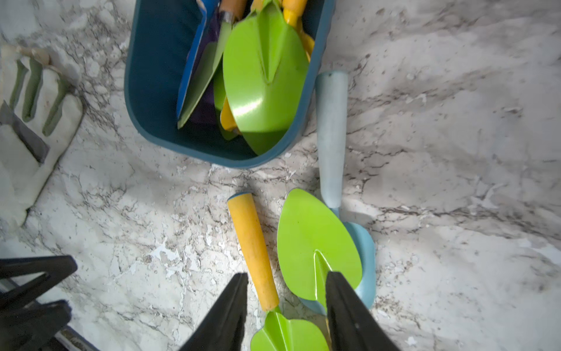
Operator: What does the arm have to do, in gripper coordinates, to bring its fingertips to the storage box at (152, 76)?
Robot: Left 12.3 centimeters; up 8.2 centimeters; forward 13.8 centimeters.
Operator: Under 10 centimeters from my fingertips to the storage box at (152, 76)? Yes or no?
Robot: No.
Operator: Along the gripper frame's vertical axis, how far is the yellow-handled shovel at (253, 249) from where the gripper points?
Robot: Down 5.2 centimeters.
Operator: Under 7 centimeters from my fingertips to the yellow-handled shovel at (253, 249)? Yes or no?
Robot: No.
